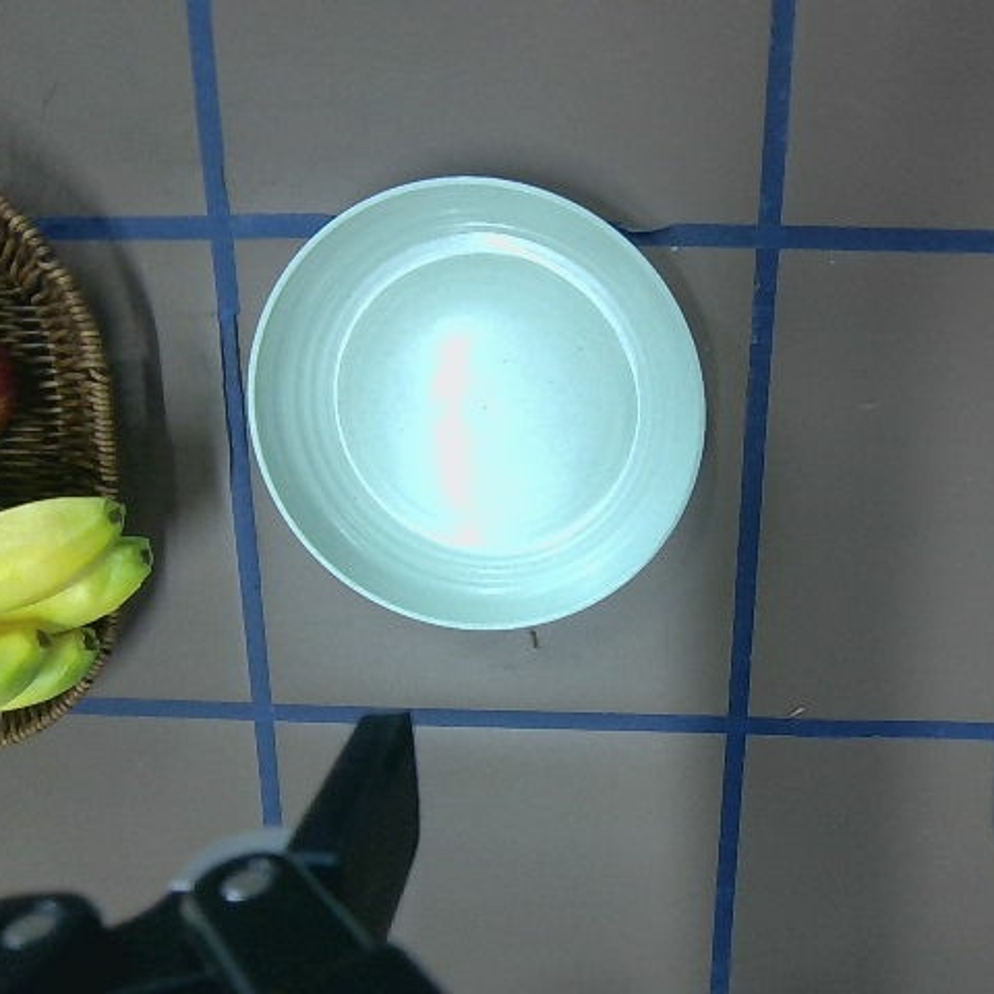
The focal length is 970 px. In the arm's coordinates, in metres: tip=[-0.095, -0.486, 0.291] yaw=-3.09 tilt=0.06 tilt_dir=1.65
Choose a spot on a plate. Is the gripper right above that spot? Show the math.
Plate: pixel (475, 394)
Spot straight below the gripper: (674, 419)
Gap right in the image ≈ -0.090 m
Gap up in the image ≈ 0.011 m
Image right, in the arm's axes = (cos(yaw), sin(yaw)) = (cos(-3.09), sin(-3.09)) = (-0.999, -0.052)
Image up, in the arm's axes = (-sin(yaw), cos(yaw)) = (0.052, -0.999)
Move = gap right · image right + gap up · image up = -0.090 · (-0.999, -0.052) + 0.011 · (0.052, -0.999) = (0.090, -0.006) m
New position = tip + move = (-0.095, -0.486) + (0.090, -0.006) = (-0.005, -0.492) m
Distance to move = √(0.090² + (-0.006)²) = 0.090 m
Lined up (within 0.02 m)? 0.090 ≥ 0.02, so no
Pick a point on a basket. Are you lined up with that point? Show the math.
Basket: pixel (54, 450)
Spot straight below the gripper: (674, 419)
Gap right in the image ≈ -0.281 m
Gap up in the image ≈ -0.012 m
Image right, in the arm's axes = (cos(yaw), sin(yaw)) = (cos(-3.09), sin(-3.09)) = (-0.999, -0.052)
Image up, in the arm's axes = (-sin(yaw), cos(yaw)) = (0.052, -0.999)
Move = gap right · image right + gap up · image up = -0.281 · (-0.999, -0.052) + (-0.012) · (0.052, -0.999) = (0.280, 0.027) m
New position = tip + move = (-0.095, -0.486) + (0.280, 0.027) = (0.185, -0.459) m
Distance to move = √(0.280² + 0.027²) = 0.281 m
Lined up (within 0.02 m)? 0.281 ≥ 0.02, so no
